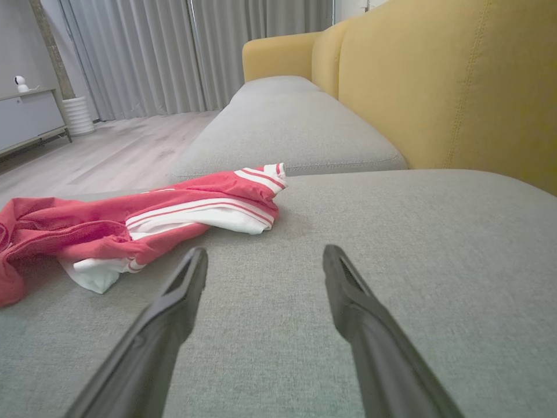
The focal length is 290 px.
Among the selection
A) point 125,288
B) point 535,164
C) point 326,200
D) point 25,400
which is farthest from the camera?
point 535,164

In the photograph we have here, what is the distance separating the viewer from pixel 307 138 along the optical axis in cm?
69.1

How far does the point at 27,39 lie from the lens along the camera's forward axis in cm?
259.4

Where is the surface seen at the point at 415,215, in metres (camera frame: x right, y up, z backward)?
(0.147, -0.008, -0.315)

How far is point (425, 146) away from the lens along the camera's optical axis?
61.4cm

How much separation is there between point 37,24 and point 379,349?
3.917 meters

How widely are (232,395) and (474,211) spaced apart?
312 millimetres

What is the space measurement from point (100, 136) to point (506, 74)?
10.583 feet

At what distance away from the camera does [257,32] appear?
331.7cm

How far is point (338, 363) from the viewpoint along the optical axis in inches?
6.76

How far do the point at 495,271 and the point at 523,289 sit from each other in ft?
0.073

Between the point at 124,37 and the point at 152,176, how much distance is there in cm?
265.3

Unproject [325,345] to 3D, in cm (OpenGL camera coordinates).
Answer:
(3.1, -8.9, -18.2)

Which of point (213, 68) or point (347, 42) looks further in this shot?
point (213, 68)

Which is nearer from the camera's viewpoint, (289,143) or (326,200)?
(326,200)

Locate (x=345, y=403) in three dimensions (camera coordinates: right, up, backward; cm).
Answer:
(3.8, -10.9, -15.3)

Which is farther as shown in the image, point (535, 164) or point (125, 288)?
point (535, 164)

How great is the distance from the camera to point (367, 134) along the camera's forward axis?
722 millimetres

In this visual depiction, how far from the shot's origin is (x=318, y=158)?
62.2 centimetres

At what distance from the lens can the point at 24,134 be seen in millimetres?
2136

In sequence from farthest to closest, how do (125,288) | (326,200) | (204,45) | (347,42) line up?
(204,45), (347,42), (326,200), (125,288)

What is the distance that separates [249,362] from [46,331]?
0.159 metres

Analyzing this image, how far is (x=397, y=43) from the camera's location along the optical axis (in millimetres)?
754
